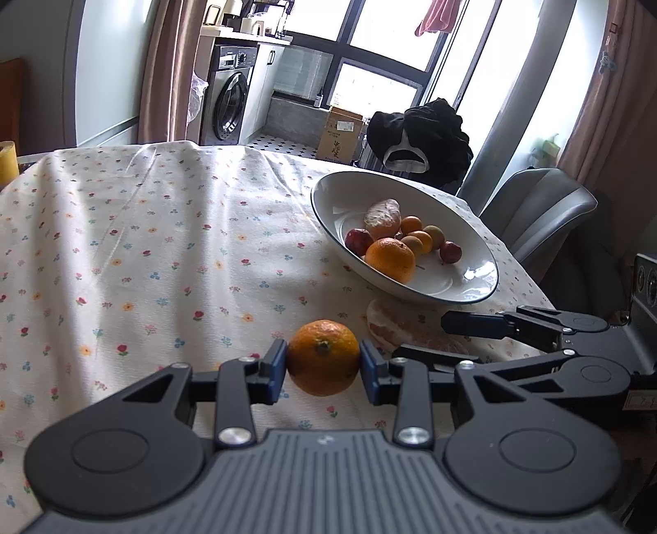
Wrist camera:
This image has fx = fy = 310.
range to the point at (386,127): 107.0 centimetres
the point at (423,406) or the point at (80,373) farther away: The point at (80,373)
larger camera distance the point at (436,69) or the point at (402,453): The point at (436,69)
camera depth of the point at (145,136): 87.3 centimetres
the point at (425,445) distance from the point at (80,373): 16.7 centimetres
the point at (425,445) depth value: 5.6 centimetres
the point at (386,127) to the point at (402,453) straight line: 120.6 centimetres
